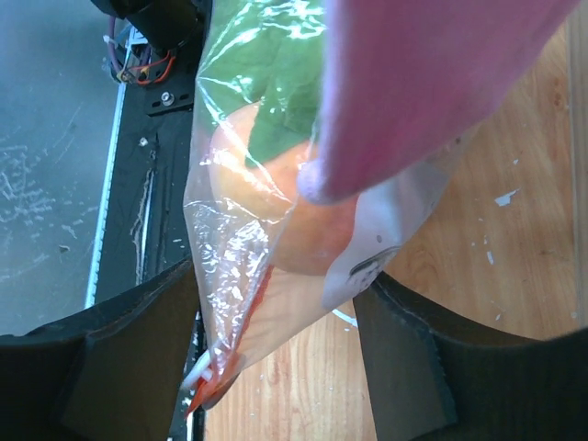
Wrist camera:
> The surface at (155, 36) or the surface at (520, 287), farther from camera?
The surface at (155, 36).
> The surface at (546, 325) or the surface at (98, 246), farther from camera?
The surface at (98, 246).
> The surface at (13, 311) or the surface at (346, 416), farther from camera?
The surface at (13, 311).
